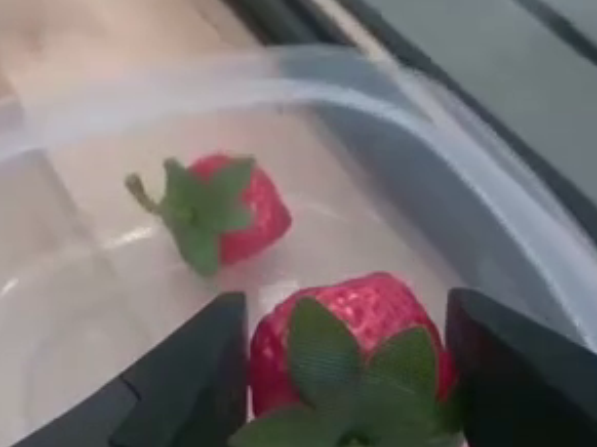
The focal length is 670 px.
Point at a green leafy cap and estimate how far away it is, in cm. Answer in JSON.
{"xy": [204, 210], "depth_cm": 17.3}
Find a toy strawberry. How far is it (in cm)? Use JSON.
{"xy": [349, 435], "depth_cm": 9.5}
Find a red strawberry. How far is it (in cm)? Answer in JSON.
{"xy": [372, 300], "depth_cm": 10.1}
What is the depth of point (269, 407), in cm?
9.5
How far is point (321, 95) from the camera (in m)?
0.19
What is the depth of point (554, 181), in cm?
61.1
